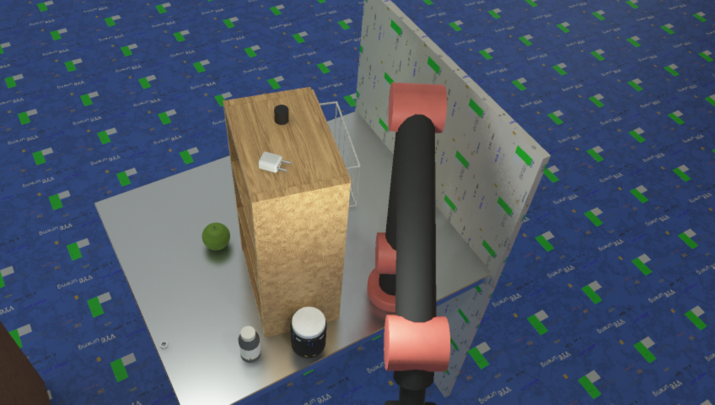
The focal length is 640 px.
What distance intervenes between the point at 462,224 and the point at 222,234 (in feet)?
1.96

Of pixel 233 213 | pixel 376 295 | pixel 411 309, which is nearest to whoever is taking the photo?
pixel 411 309

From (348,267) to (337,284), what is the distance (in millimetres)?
211

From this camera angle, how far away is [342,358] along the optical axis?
2.21 m

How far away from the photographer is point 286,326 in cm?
142.8

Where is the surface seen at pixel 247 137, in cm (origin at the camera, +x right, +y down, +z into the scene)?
(-20.1, -11.9, 117.3)

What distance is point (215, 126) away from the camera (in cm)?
289.4

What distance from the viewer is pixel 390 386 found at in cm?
215.4

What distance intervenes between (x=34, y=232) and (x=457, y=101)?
1.81 m

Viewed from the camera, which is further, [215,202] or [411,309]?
[215,202]

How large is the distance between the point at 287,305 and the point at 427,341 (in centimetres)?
41.1

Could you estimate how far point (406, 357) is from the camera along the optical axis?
1.04 meters

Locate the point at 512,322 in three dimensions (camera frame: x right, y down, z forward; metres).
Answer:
(0.564, 0.438, 2.342)

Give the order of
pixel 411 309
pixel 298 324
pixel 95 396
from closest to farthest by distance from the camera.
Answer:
1. pixel 411 309
2. pixel 298 324
3. pixel 95 396

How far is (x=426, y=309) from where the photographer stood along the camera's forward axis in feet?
3.52

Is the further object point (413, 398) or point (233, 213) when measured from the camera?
point (233, 213)

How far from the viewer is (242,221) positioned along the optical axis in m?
1.43

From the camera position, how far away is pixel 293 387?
6.989 ft

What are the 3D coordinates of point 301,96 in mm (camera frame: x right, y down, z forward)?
(-109, -206, 1253)

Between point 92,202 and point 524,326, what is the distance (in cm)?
174.0

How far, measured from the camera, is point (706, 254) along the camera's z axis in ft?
8.54

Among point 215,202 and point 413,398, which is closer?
point 413,398

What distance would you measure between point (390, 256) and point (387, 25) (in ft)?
1.97
